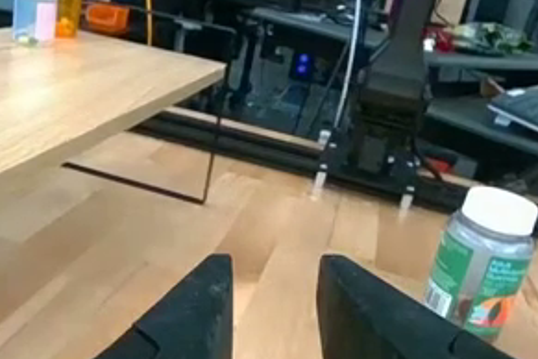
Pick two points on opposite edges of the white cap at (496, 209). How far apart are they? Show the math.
Actual span ≈ 5.1 cm
Edge pixels: (466, 200), (534, 222)
Apparent span = √((534 − 466)² + (222 − 200)²) = 71 px
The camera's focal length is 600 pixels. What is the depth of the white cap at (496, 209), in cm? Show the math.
Distance from the camera = focal length × actual span ÷ apparent span = 600 × 5.1 ÷ 71 = 43.1 cm
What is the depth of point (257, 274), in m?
0.53
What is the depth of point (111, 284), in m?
0.47
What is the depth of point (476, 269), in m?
0.46
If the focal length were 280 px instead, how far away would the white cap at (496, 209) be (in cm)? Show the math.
Distance from the camera = focal length × actual span ÷ apparent span = 280 × 5.1 ÷ 71 = 20.1 cm
